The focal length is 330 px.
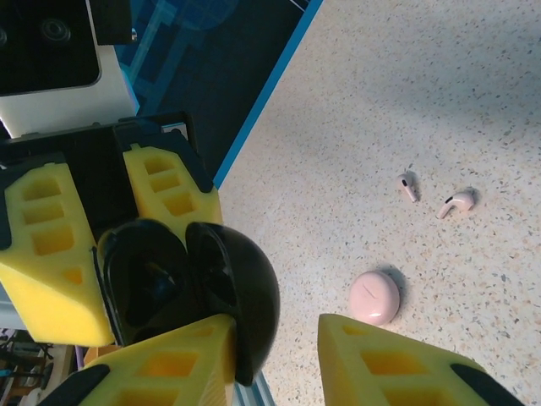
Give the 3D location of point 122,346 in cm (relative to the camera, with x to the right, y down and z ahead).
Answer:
(-3.9, 3.6, 8.5)

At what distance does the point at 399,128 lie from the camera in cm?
36.1

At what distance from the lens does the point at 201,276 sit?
3.43 inches

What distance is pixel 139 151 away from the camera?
0.128 m

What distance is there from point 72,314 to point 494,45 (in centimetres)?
38.1

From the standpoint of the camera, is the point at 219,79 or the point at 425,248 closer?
the point at 425,248

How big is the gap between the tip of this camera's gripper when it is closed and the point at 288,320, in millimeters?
322

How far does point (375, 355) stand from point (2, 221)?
0.108 metres

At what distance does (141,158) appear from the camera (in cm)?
12.5

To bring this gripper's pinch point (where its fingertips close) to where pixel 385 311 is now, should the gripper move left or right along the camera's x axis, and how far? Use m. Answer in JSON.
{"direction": "right", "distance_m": 0.097}

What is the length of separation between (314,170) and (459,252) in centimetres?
23.0

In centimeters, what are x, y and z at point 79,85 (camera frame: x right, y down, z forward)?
(-7.4, -4.7, 12.7)

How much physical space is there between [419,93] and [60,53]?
0.341 metres

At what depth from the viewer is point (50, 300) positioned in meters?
0.087

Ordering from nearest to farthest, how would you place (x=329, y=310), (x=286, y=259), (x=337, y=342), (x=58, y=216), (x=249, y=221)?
1. (x=337, y=342)
2. (x=58, y=216)
3. (x=329, y=310)
4. (x=286, y=259)
5. (x=249, y=221)

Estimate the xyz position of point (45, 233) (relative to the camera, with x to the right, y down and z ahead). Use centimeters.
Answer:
(-6.6, 0.8, 9.6)

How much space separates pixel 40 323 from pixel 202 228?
0.188 ft

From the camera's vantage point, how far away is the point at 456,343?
0.245 metres

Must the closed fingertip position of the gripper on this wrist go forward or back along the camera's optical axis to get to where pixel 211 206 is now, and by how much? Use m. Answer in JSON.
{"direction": "forward", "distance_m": 0.020}

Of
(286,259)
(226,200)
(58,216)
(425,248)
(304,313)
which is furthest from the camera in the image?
(226,200)

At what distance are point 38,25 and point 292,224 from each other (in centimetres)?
37.5

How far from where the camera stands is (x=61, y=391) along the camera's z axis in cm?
5.6

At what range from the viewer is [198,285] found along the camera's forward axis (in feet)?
0.290

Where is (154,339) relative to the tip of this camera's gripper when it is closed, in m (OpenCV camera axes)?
(-0.028, -0.005, -0.019)

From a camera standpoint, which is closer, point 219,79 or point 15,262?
point 15,262

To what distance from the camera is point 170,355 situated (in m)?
0.071
